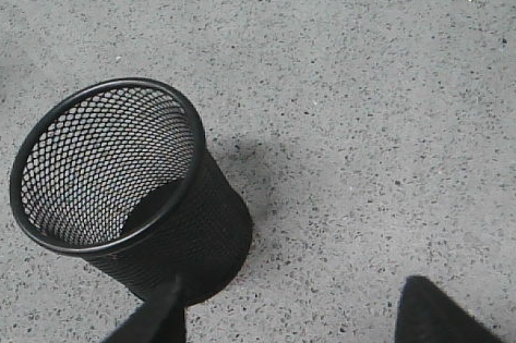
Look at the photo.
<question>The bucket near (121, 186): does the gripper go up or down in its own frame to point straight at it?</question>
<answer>down</answer>
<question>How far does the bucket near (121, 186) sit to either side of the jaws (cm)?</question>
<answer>left 9.9</answer>
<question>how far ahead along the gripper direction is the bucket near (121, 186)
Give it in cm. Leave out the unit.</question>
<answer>19.2</answer>
